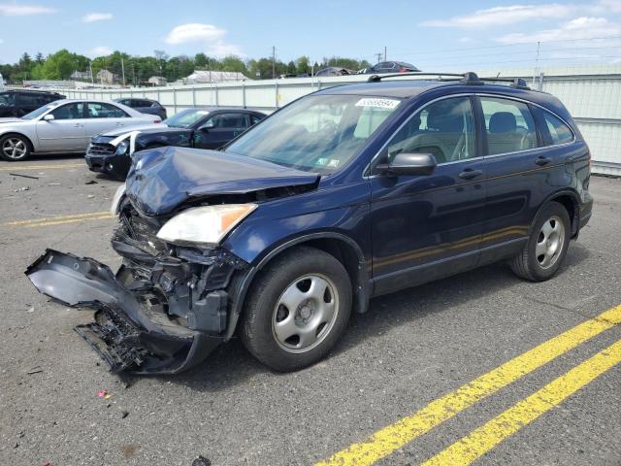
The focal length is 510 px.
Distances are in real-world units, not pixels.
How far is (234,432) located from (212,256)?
942 millimetres

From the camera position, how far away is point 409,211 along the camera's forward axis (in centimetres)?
357

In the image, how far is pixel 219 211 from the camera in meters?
2.87

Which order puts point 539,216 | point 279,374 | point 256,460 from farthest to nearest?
1. point 539,216
2. point 279,374
3. point 256,460

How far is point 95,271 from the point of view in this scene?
3.40m

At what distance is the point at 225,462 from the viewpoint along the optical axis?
8.06ft

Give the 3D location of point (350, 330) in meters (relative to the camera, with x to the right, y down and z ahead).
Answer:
(0.30, 0.74, 3.82)

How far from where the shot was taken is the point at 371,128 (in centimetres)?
360

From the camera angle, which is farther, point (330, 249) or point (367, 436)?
point (330, 249)

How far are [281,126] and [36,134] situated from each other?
1122cm

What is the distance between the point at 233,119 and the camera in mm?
11523

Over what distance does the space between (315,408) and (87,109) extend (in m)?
12.8

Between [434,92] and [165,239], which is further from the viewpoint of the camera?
[434,92]

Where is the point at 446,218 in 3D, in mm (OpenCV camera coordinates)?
(1030, -106, 3818)

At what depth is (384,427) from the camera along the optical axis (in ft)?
8.95

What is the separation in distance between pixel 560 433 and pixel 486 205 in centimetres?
190

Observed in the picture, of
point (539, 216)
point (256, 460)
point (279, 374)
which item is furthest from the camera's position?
point (539, 216)

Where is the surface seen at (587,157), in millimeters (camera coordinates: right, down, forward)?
(2760, -749, 5035)

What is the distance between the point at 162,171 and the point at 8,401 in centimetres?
163

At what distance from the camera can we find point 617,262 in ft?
18.0

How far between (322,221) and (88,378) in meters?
1.76

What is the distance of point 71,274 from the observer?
352cm

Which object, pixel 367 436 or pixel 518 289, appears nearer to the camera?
pixel 367 436
